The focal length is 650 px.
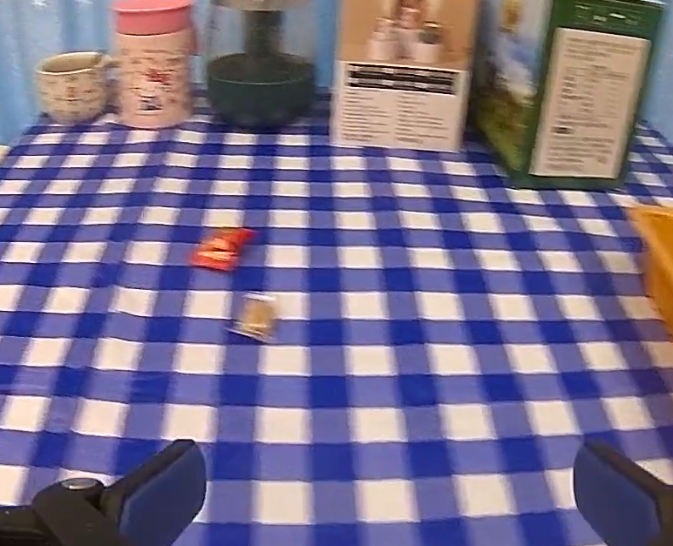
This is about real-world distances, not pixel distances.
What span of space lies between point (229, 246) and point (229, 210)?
0.261 ft

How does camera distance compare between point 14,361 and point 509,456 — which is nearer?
point 509,456

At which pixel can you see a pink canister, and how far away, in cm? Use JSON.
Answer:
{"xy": [150, 59], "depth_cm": 65.0}

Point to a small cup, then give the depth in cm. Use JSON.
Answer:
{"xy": [71, 85], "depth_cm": 66.2}

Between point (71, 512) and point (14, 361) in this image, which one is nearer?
point (71, 512)

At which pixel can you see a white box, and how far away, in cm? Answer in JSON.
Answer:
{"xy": [405, 64], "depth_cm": 61.9}

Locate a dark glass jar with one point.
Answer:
[262, 57]

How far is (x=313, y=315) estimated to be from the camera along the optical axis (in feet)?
1.482

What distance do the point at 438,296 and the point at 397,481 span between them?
0.546 feet

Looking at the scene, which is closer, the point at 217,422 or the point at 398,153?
the point at 217,422

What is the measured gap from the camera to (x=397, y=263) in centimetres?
50.2

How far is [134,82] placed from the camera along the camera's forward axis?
664 mm

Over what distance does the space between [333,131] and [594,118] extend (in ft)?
0.867

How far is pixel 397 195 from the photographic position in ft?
1.925

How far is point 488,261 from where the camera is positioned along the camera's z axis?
51.1cm

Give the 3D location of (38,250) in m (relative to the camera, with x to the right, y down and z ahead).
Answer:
(-0.244, -0.020, 0.494)

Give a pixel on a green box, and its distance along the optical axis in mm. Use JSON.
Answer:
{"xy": [568, 75], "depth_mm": 545}

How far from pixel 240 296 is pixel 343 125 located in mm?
270

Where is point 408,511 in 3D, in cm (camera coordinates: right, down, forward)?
(3.7, 12.7, 32.9)

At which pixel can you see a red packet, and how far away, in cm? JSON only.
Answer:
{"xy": [221, 248], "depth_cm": 48.1}

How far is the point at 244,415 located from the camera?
378 mm

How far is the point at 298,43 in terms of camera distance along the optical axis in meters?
0.678

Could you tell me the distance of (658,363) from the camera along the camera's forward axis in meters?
0.425
